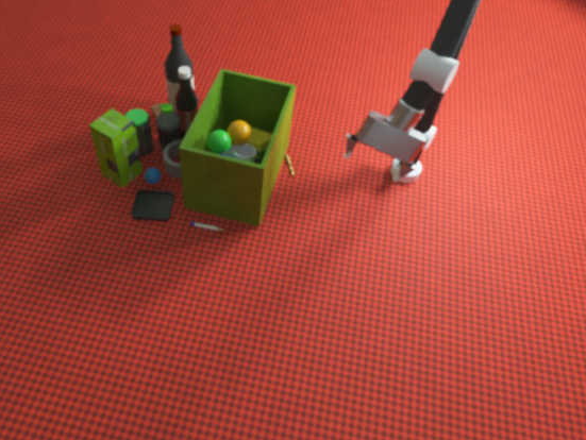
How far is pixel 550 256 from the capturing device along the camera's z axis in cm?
142.5

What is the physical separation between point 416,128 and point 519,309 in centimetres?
48.7

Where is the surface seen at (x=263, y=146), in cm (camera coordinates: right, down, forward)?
(-7.8, -19.3, 143.4)

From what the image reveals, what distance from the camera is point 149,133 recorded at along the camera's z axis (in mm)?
1446

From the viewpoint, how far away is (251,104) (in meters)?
1.47

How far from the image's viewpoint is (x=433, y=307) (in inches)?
51.39

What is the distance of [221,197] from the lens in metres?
1.33

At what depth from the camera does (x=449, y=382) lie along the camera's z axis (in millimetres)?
1204

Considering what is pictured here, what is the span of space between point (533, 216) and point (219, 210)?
81.9 centimetres

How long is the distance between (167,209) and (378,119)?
619 millimetres

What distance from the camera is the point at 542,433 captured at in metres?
1.16

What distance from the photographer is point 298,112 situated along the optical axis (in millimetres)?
1657

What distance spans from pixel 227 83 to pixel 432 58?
24.72 inches

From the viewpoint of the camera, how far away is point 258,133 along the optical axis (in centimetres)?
147.4

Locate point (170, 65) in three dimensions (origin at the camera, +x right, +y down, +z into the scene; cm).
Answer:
(-32.3, -40.9, 142.5)

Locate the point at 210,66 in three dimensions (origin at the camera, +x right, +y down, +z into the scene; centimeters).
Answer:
(-26.8, -49.6, 174.9)
